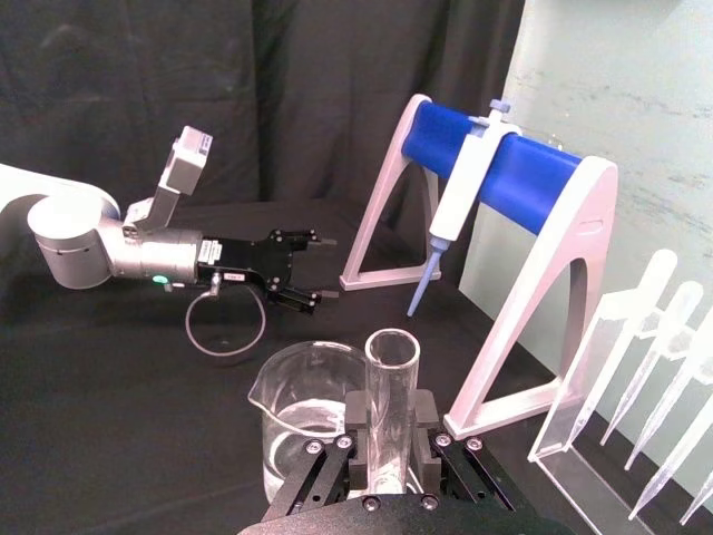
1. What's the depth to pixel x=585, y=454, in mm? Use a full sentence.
The distance from the camera to pixel x=585, y=454 is 429 millimeters.
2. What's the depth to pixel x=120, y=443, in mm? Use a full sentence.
The distance from the camera to pixel x=120, y=443 is 393 millimeters.
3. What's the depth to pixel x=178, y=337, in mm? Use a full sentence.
The distance from the camera to pixel x=178, y=337 is 522 millimeters.
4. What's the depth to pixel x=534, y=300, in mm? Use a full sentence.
The distance from the camera to pixel x=534, y=300 is 367 millimeters.
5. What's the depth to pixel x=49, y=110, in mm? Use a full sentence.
The distance from the camera to pixel x=49, y=110 is 710 millimeters.
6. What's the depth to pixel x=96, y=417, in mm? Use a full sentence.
The distance from the camera to pixel x=96, y=417 is 413 millimeters.
